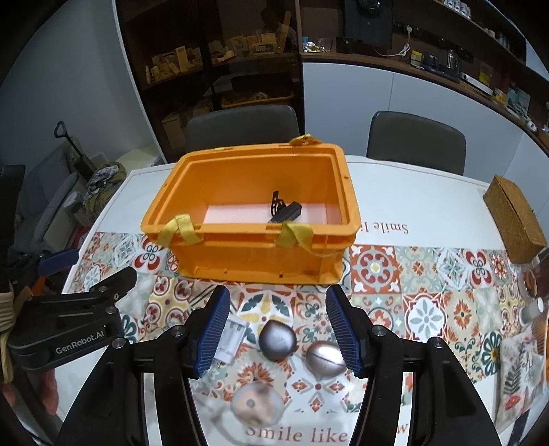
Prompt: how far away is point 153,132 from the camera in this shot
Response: approximately 0.96 m

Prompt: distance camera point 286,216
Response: approximately 0.38 m

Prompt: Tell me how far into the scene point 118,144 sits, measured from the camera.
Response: approximately 1.31 m

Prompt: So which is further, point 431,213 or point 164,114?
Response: point 164,114

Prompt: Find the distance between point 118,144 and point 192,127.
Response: approximately 1.37 m

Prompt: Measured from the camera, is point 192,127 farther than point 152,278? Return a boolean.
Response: true

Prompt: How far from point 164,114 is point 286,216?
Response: approximately 1.16 m

